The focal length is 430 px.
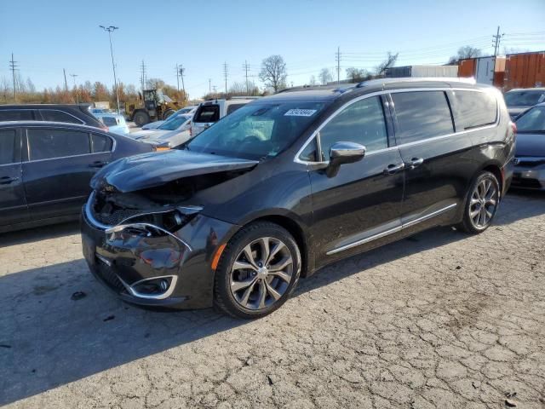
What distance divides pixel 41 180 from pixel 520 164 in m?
7.14

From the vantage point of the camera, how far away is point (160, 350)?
3.04 metres

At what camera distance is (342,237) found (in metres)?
3.77

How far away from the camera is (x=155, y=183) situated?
10.2 feet

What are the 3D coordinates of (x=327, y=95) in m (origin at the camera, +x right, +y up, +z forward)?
(0.51, 1.01, 3.99)

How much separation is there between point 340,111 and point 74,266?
10.4 feet

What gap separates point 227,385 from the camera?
2643 millimetres

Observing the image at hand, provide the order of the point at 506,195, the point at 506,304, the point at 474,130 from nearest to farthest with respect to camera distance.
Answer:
the point at 506,304 → the point at 474,130 → the point at 506,195

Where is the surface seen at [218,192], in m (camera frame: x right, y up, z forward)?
(-0.39, 0.09, 3.13)

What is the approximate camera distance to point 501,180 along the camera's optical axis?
5.31 meters

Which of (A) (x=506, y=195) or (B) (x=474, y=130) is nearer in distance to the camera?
(B) (x=474, y=130)

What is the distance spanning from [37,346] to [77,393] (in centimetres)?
72

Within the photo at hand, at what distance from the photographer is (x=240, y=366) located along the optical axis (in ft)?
9.27

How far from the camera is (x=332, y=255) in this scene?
373 centimetres

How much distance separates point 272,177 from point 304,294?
1.15 meters

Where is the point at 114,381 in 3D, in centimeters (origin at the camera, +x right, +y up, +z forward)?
(-100, -112, 272)

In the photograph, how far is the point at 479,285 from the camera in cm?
389

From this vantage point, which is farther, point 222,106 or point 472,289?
point 222,106

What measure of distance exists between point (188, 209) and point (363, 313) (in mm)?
1622

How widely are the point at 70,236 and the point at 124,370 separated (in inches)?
131

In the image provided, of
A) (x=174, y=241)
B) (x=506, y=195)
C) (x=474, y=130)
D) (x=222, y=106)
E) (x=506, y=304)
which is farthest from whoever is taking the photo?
(x=222, y=106)

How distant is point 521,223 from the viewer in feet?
18.6
